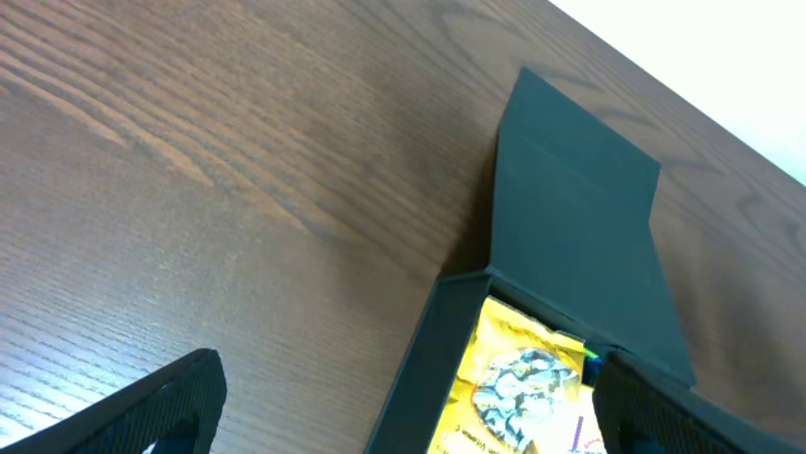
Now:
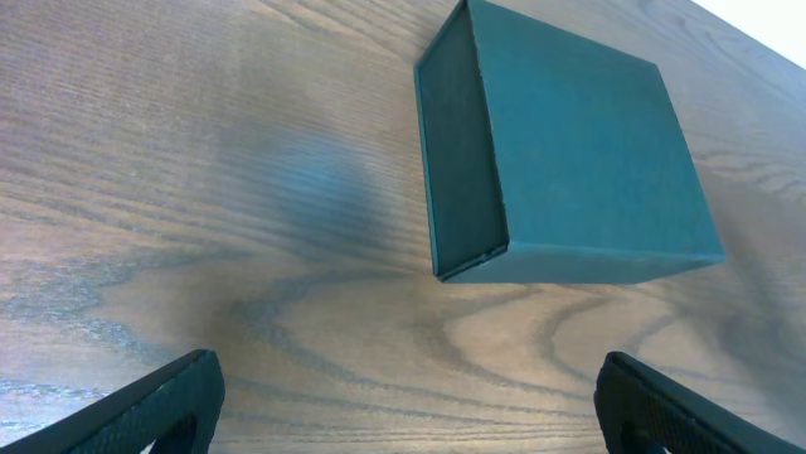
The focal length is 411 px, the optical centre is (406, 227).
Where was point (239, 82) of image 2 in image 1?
[225, 295]
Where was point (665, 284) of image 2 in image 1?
out of view
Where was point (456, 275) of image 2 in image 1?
out of view
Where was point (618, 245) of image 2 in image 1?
out of view
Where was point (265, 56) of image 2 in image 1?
[260, 266]
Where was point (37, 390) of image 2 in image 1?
out of view
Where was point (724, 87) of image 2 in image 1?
out of view
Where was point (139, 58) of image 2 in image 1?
[139, 264]
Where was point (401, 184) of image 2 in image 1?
[351, 422]
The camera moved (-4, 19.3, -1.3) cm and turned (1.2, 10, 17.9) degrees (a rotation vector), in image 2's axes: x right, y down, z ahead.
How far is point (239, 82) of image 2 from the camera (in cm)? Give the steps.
Same point in image 1: (225, 295)
Lens distortion: small
Without the rotation = (225, 295) rotated by (-1.2, -10, -17.9) degrees = (167, 380)
Parallax in y = 380 - 82 = 298 px
Pixels from centre = 380 - 227 = 153 px
Depth = (focal length * move down - pixels from centre * move ahead) / parallax = (411 * 19.3 - 153 * (-1.3)) / 298 = (7932.3 - (-198.9)) / 298 = 8131.2 / 298 = 27.3 cm
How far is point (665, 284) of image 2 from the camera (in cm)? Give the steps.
Same point in image 1: out of view, so can't triangulate
Depth by eye ~ 39.8 cm
